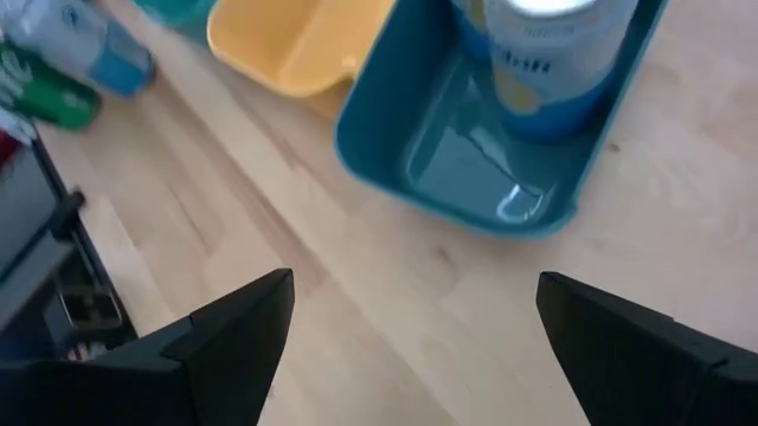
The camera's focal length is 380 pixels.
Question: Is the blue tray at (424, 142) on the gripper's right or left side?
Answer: Going by the photo, right.

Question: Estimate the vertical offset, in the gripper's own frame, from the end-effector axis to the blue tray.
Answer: The blue tray is 0.5 cm up.

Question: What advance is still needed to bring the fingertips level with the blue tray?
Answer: About 19.8 cm along the axis.

